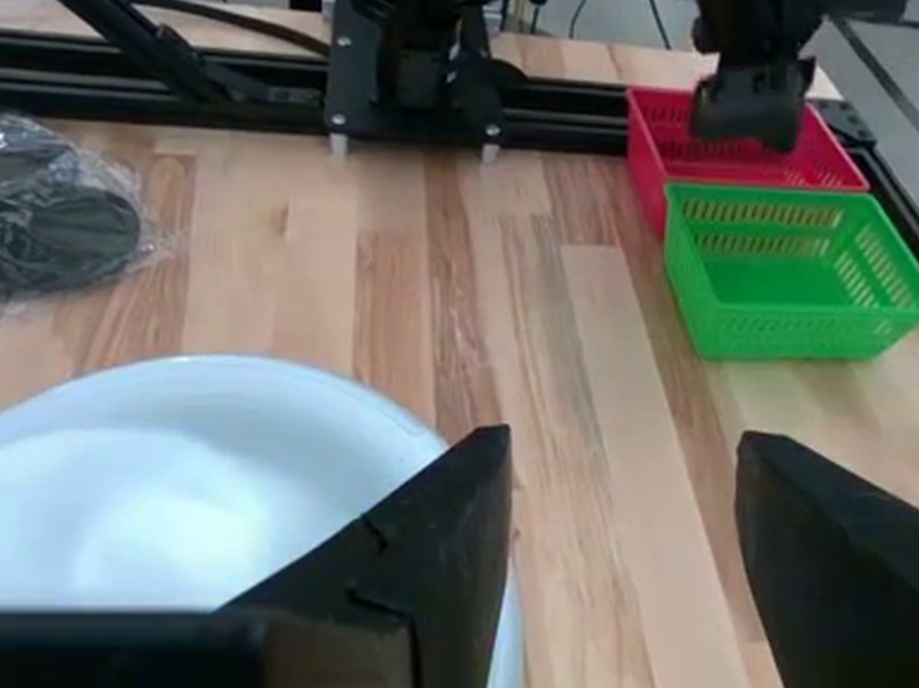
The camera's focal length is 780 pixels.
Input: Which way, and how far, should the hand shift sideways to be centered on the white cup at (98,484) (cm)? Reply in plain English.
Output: In the left-right direction, the white cup at (98,484) is displaced from the claw by 8.7 cm to the left.
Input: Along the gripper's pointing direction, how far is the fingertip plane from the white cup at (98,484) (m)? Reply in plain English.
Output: The forward distance from the fingertips along the gripper's pointing direction to the white cup at (98,484) is 0.016 m.
